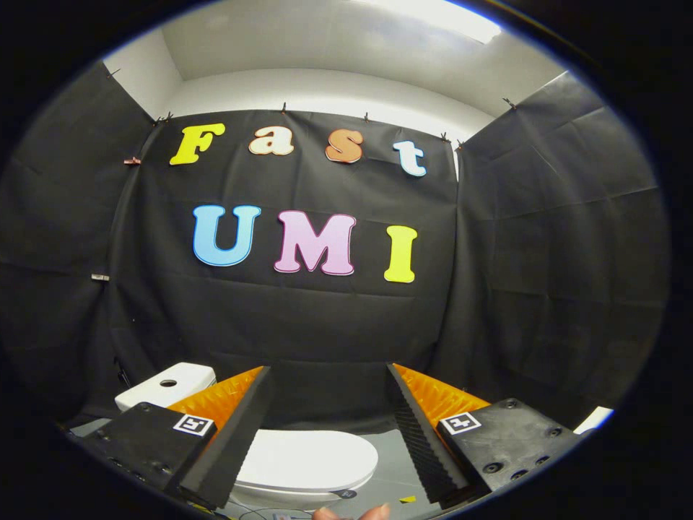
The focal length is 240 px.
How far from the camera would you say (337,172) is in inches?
43.22

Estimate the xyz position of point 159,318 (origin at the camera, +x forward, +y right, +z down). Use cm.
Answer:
(80.0, -85.6, 30.1)

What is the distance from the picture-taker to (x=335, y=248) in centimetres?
103.3

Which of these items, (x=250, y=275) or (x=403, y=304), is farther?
(x=403, y=304)

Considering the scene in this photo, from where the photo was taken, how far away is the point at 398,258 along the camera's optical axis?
1086mm

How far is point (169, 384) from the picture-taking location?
1.304ft

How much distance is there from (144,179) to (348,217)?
46.38 inches

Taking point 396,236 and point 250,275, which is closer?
point 250,275

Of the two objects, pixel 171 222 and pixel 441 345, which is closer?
pixel 171 222

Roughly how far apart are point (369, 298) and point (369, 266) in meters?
0.165

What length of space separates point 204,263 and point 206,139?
820 mm

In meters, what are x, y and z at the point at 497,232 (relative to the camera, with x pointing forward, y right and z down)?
(0.895, 0.671, -0.148)

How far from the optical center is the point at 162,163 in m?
0.910

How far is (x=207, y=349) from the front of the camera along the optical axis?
2.733 ft

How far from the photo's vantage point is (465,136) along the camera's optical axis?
134.0 cm

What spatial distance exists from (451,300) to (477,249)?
1.040 feet

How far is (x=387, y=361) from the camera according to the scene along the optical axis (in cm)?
101.5
